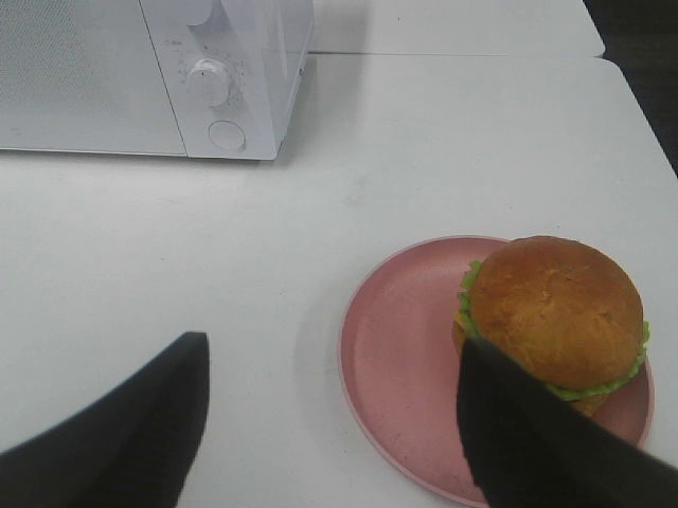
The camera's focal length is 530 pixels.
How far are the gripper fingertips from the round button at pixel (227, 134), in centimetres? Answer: 43.0cm
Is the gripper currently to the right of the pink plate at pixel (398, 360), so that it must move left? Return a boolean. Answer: False
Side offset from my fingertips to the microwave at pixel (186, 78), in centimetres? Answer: 12.7cm left
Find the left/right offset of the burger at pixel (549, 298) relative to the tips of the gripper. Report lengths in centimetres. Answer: 12.4cm right
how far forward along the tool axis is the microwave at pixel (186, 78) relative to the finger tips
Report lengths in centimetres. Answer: 39.3cm
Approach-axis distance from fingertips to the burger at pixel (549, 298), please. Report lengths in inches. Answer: 6.6in
